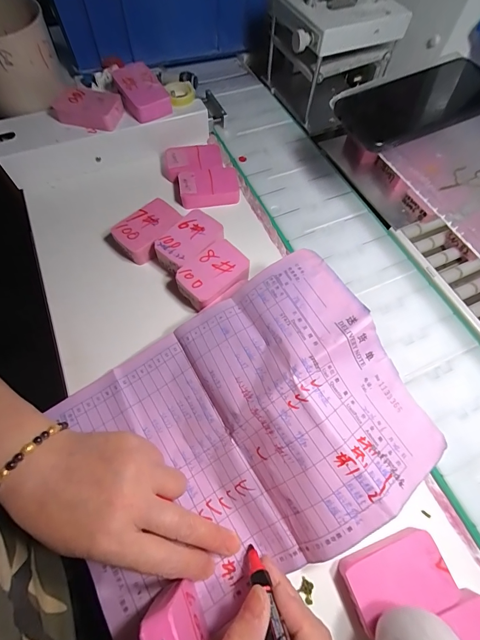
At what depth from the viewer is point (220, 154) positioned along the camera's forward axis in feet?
1.346

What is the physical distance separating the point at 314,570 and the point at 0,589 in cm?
20.4

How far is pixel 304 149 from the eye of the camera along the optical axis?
0.430 meters

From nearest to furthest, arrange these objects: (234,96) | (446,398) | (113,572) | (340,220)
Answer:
(113,572) < (446,398) < (340,220) < (234,96)

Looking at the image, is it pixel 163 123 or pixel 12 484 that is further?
pixel 163 123

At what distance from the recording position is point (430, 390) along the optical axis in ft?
0.935

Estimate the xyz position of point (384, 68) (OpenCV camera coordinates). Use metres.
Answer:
(0.202, -0.352, 0.434)

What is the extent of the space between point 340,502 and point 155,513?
12.4 cm

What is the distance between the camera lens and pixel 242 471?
0.810ft

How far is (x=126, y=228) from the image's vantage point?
338 mm

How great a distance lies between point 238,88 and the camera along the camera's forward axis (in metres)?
0.496

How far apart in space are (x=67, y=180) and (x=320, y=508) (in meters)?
0.462

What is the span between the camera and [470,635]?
0.677 feet

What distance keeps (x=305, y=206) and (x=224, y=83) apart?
297 mm

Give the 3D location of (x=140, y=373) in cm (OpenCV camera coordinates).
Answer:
(-9.2, 4.9, 28.4)

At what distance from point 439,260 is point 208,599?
0.398 meters

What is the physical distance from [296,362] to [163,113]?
362 millimetres

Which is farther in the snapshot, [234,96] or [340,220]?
[234,96]

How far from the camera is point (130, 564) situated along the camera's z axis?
19.0cm

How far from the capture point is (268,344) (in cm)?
24.9

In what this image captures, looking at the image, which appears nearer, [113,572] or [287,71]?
[113,572]

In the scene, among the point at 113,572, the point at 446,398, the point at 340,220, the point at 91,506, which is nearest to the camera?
the point at 91,506

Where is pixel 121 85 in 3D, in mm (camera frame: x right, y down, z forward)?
(-152, -300, 397)
